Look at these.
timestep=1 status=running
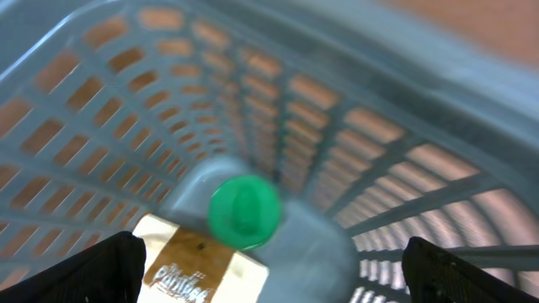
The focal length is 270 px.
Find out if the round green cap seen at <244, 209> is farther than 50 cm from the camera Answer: no
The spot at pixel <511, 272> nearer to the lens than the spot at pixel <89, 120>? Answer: yes
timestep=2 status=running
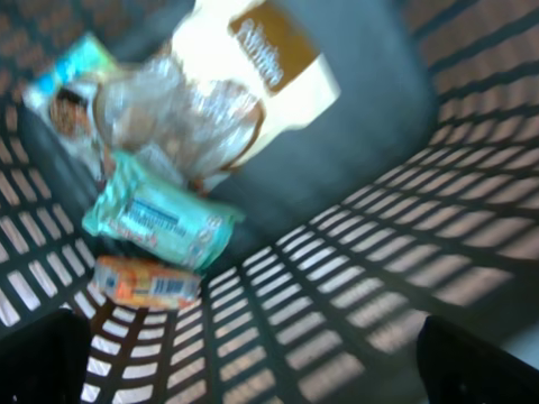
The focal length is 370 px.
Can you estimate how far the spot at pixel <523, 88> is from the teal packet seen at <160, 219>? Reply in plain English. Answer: Straight line: 29.1 cm.
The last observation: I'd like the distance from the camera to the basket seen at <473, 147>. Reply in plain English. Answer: 29.7 cm from the camera.
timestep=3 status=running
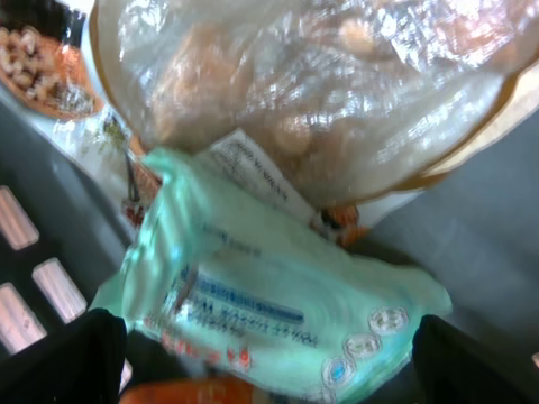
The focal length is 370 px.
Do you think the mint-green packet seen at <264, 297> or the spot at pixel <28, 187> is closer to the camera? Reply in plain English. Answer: It's the mint-green packet seen at <264, 297>.
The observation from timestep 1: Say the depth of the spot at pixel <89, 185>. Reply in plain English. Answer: Its depth is about 21.5 cm.
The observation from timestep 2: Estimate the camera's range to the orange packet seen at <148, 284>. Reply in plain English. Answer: 29.2 cm.
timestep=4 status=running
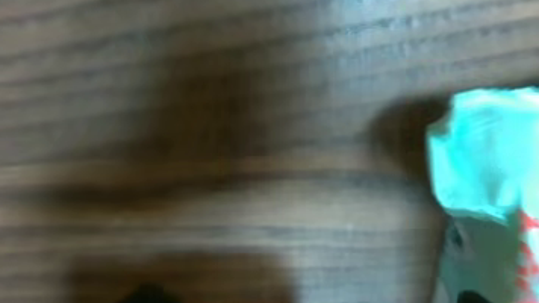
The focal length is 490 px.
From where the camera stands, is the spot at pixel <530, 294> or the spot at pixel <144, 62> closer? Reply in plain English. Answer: The nearer one is the spot at pixel <530, 294>.
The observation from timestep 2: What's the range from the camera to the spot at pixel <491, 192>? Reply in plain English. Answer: Approximately 23.3 cm.
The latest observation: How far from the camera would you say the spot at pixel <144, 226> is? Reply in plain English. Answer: 12.2 cm.
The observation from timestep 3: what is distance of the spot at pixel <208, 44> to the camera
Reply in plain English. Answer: I'd say 11.5 cm.
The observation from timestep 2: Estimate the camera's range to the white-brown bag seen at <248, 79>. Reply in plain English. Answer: 30.8 cm or so.
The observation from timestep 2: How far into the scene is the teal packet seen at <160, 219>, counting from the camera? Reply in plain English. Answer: The depth is 30.4 cm.
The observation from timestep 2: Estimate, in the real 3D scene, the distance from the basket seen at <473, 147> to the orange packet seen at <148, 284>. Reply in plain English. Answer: It comes to 28.3 cm.
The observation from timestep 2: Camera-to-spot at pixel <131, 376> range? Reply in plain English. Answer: The camera is 23.5 cm from the spot at pixel <131, 376>.
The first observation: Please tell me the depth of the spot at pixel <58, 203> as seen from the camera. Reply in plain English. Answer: Looks like 19.9 cm.
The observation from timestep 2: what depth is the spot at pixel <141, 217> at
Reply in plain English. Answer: Depth: 30.1 cm.
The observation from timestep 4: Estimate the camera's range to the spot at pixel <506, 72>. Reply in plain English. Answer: The camera is 11.3 cm from the spot at pixel <506, 72>.
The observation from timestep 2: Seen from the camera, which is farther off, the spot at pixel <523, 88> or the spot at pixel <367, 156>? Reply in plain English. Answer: The spot at pixel <367, 156>, it's more distant.
